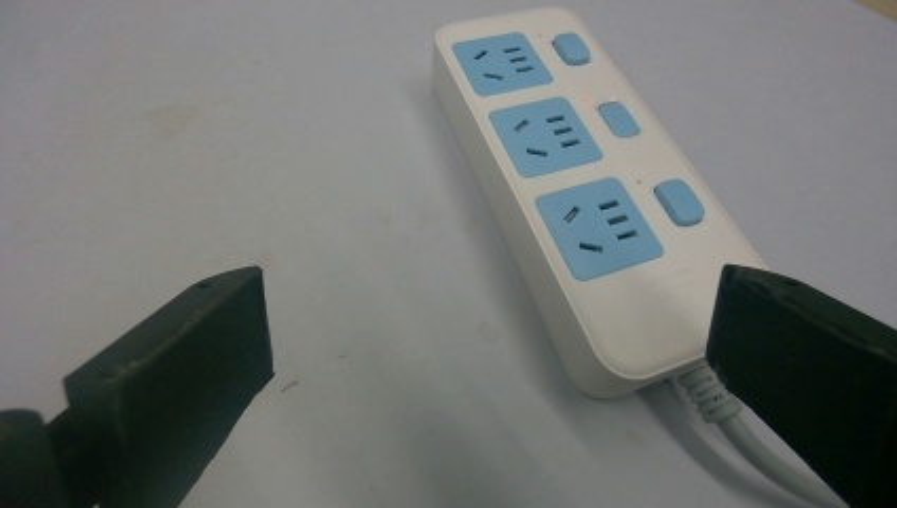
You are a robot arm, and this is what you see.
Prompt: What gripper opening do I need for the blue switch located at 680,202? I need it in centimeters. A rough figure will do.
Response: 2 centimeters

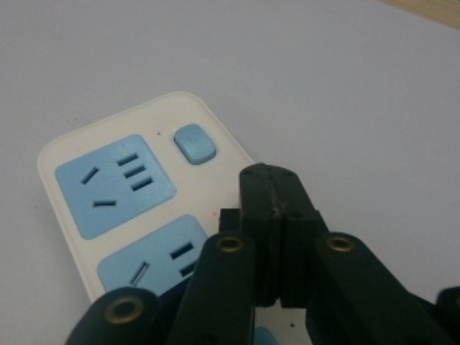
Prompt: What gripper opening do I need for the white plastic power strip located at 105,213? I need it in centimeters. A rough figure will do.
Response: 7 centimeters

